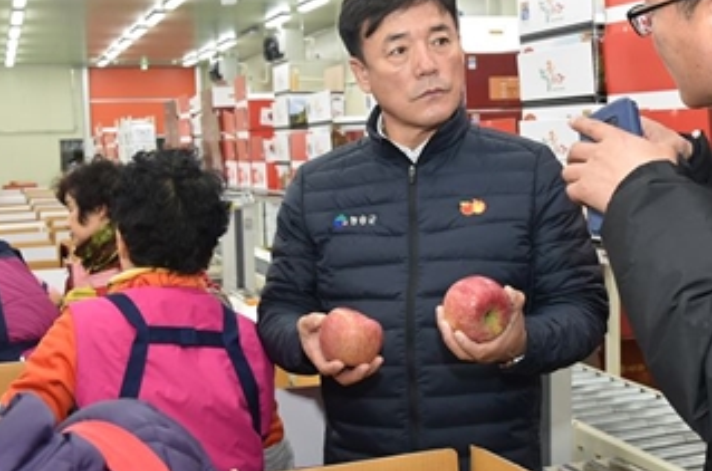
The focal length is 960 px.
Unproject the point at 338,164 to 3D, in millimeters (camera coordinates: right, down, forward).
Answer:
(-40, -166, 2224)

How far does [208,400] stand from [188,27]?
2048 cm

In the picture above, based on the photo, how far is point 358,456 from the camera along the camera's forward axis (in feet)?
7.04

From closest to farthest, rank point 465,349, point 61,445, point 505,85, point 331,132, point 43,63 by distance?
1. point 61,445
2. point 465,349
3. point 505,85
4. point 331,132
5. point 43,63

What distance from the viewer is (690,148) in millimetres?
1526

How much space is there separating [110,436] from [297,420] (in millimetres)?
2096

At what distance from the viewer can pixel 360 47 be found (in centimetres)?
222

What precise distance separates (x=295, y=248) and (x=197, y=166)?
41 cm

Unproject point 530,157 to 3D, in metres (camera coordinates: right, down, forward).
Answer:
(0.40, -0.18, 2.16)

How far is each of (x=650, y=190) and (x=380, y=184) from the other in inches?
41.4

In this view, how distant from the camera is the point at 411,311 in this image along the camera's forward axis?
80.6 inches

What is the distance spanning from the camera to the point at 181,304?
2.20m

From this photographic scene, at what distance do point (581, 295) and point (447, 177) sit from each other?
1.31ft

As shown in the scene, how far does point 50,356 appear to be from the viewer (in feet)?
6.87

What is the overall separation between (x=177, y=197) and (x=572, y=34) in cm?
362

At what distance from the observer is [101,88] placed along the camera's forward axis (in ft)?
96.9

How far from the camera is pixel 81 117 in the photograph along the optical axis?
29215 mm

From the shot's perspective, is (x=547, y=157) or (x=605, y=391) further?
(x=605, y=391)

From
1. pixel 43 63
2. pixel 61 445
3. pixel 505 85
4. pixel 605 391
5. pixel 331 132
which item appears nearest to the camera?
pixel 61 445

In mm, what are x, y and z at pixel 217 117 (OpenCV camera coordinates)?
(-1896, -1634, 13258)

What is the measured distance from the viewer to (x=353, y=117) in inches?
371

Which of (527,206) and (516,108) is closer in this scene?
(527,206)
